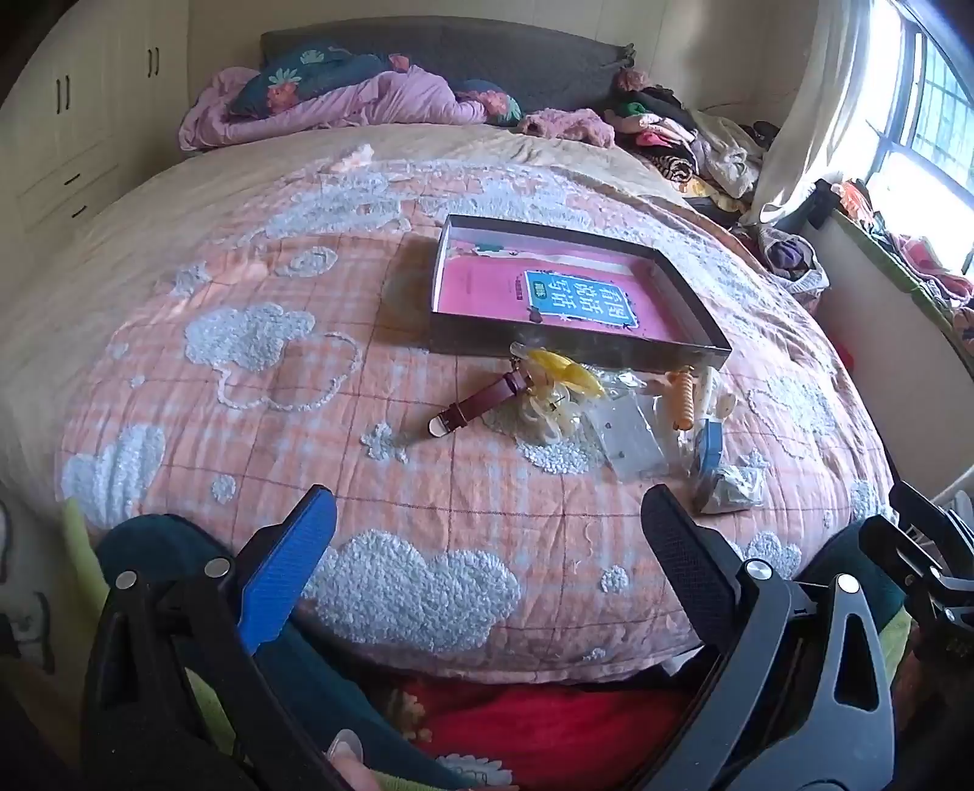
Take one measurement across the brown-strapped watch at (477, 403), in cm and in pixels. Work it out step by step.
Real size ≈ 8.2 cm
Endpoints: (429, 431), (527, 375)
Size in the image = sqrt((527 - 429)^2 + (431 - 375)^2) = 113 px
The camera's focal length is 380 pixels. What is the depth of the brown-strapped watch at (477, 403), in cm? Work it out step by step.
Distance = focal length * real size / size in the image = 380 * 8.2 / 113 = 27.6 cm
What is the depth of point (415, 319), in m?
0.342
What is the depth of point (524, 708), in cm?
24.1
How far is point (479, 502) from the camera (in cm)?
23.7
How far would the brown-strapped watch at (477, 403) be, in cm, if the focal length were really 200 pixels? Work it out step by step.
Distance = focal length * real size / size in the image = 200 * 8.2 / 113 = 14.5 cm
